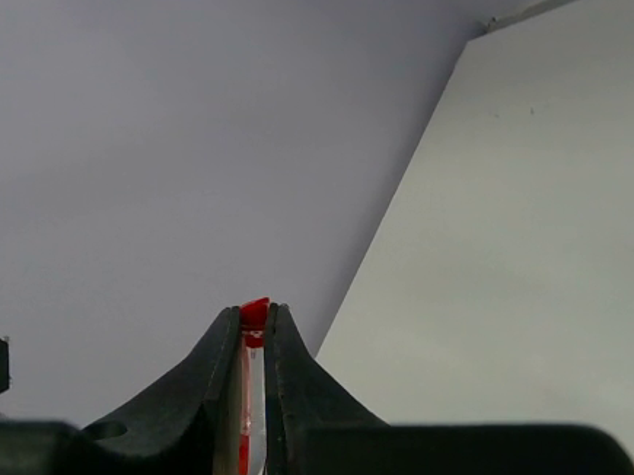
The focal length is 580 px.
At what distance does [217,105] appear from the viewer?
660mm

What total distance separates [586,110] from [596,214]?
0.385ft

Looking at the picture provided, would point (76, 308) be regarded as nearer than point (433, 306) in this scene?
No

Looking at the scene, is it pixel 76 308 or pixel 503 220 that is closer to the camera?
pixel 503 220

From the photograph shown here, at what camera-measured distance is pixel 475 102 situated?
676mm

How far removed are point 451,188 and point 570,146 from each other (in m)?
0.14

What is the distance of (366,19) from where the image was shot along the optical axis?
73.2 cm

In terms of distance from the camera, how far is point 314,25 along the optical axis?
70.4cm

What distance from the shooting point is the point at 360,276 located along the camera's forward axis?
2.313ft

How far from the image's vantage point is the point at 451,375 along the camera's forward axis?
1.623ft

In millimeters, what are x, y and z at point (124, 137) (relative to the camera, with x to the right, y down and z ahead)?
(-211, -109, 619)

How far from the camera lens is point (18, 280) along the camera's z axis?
58.1 centimetres

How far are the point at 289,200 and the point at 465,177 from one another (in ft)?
0.68

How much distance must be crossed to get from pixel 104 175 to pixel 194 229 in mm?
116

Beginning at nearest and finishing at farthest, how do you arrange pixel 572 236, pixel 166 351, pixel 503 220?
pixel 572 236
pixel 503 220
pixel 166 351

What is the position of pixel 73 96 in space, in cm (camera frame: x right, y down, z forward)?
(-25.8, -14.9, 59.5)

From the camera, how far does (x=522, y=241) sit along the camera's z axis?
504 millimetres

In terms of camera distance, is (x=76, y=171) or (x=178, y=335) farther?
(x=178, y=335)

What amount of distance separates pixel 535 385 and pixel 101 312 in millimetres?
441

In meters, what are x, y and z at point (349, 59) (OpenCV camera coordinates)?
(0.039, -0.222, 0.725)

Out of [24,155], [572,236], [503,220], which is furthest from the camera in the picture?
[24,155]

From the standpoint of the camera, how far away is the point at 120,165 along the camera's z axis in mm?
619

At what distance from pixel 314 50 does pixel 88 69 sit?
26.6cm
